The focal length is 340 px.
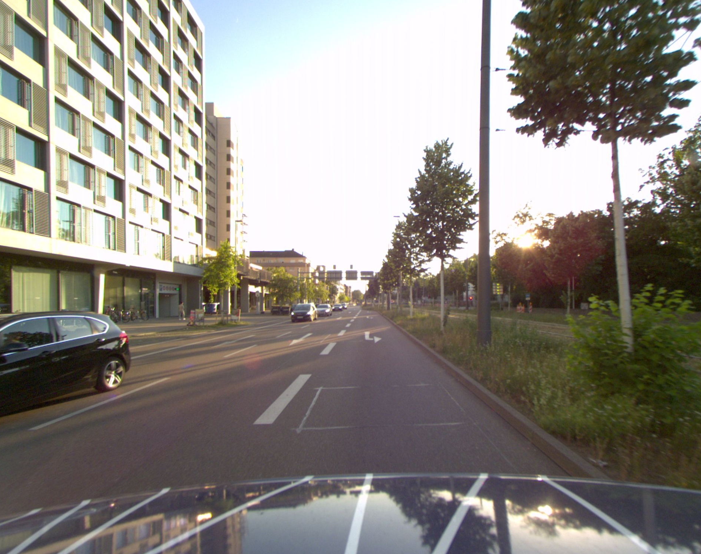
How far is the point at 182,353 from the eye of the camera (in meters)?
12.5

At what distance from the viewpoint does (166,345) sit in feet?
50.7

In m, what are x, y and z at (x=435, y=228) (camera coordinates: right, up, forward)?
(3.56, 1.95, 13.97)

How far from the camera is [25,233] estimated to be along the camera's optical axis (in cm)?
1893

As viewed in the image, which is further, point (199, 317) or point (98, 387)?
point (199, 317)

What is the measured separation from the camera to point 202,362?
10413 mm

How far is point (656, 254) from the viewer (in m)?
31.3

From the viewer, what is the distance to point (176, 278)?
35951 mm

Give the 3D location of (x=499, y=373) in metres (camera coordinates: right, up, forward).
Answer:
(2.72, -1.75, 5.88)

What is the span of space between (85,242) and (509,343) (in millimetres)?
25425

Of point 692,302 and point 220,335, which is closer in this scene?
point 220,335

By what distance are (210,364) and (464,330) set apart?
8.15m

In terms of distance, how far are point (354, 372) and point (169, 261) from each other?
2834 cm

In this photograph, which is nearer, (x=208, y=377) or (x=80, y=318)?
(x=208, y=377)

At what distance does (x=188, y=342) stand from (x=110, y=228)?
549 inches

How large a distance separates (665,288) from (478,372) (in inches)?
1265

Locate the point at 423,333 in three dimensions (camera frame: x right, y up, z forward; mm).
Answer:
(3112, -2408, 13848)

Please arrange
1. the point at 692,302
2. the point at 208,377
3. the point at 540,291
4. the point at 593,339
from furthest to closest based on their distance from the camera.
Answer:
the point at 540,291 → the point at 692,302 → the point at 208,377 → the point at 593,339

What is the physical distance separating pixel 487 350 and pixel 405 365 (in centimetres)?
206

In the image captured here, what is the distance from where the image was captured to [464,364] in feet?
23.6

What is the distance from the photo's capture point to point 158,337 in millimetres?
18335

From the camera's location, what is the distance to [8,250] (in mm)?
18315

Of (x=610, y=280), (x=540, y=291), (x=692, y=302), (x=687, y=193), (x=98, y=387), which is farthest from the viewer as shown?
(x=540, y=291)
